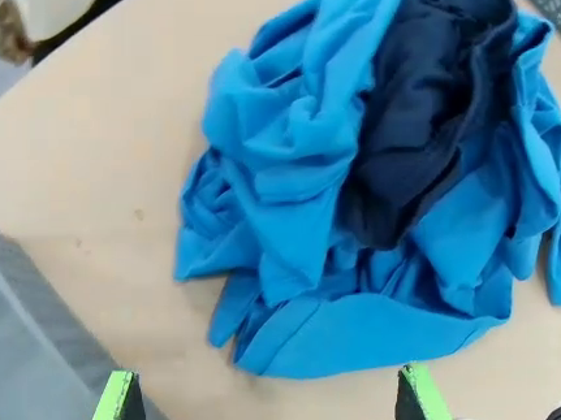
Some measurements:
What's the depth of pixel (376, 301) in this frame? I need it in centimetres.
I'd estimate 32.4 centimetres.
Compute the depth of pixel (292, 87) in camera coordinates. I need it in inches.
It's 11.2 inches away.
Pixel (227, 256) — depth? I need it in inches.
Around 12.7 inches.
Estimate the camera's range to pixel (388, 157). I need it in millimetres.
I'd estimate 258 millimetres.
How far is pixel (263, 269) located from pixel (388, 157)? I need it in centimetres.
About 9.8 centimetres, straight-line.
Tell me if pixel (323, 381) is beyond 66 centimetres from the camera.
Nope.
